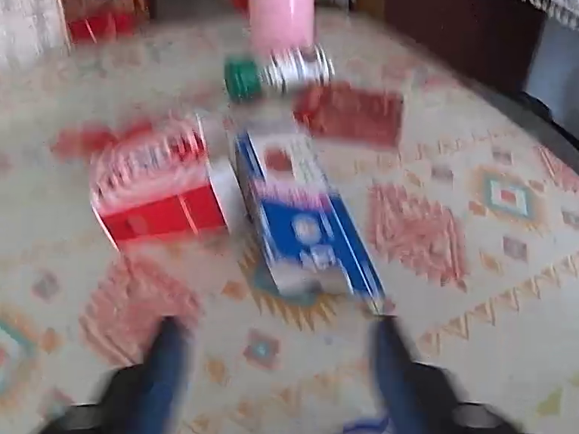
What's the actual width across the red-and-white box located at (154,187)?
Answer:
3.4 in
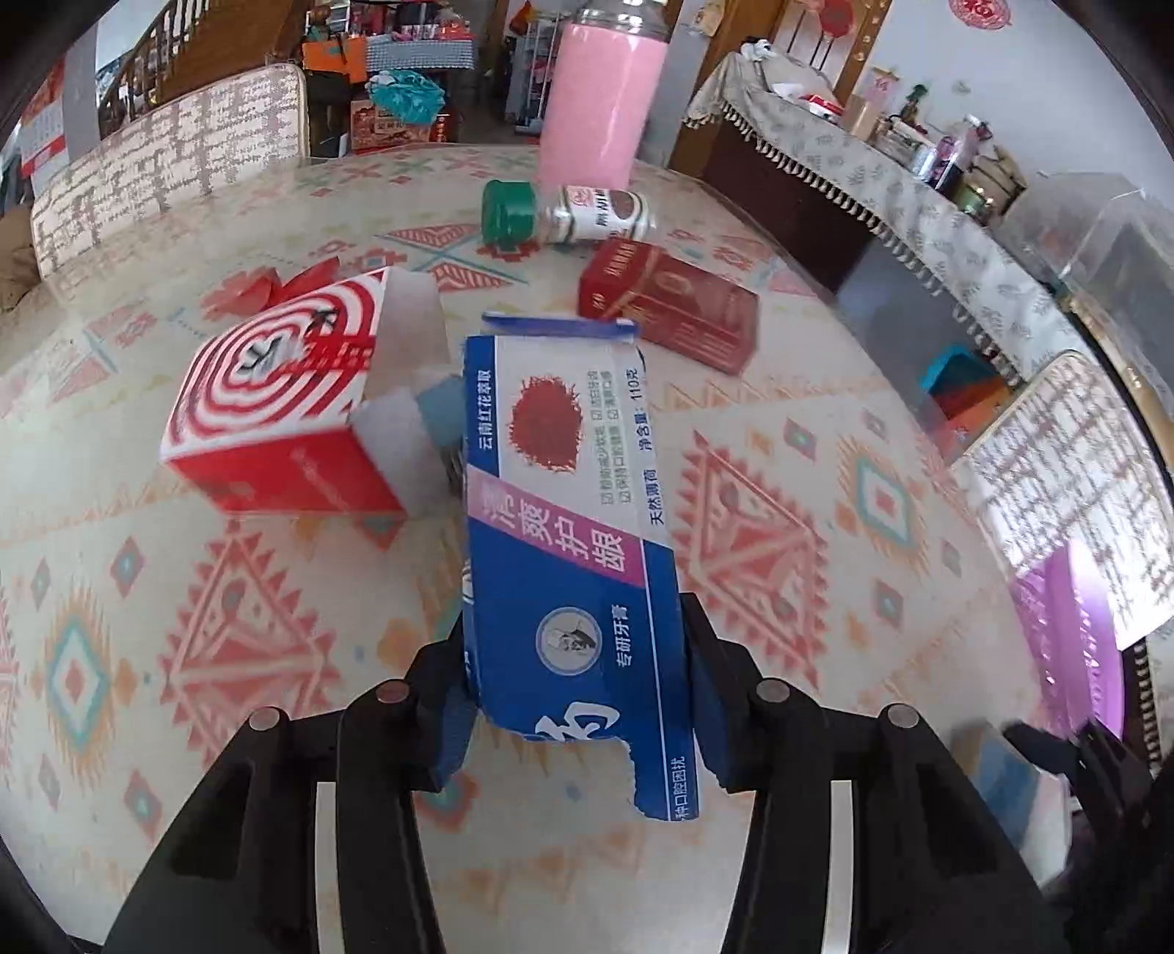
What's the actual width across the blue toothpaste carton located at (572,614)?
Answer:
1.8 in
